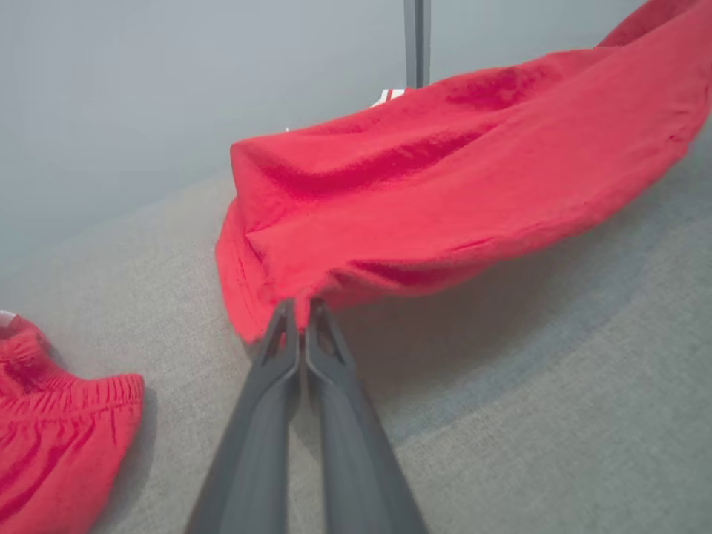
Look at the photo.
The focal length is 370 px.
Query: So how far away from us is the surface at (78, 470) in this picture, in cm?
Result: Depth: 14.3 centimetres.
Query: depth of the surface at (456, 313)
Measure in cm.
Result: It's 21.8 centimetres away.
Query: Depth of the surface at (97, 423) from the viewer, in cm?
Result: 15.9 centimetres.
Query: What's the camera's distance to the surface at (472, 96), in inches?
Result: It's 11.3 inches away.
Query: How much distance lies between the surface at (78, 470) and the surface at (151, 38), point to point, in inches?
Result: About 22.4 inches apart.
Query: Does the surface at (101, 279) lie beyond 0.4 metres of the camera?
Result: No
